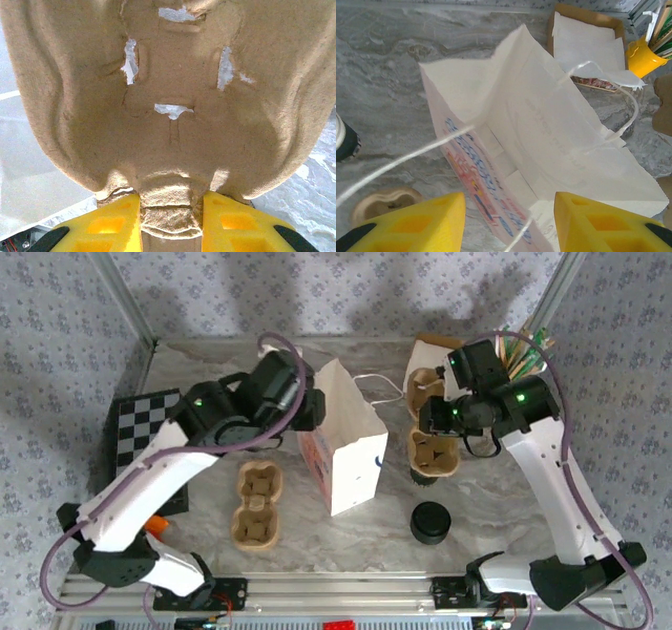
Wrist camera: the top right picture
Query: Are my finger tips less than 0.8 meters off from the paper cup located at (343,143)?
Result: yes
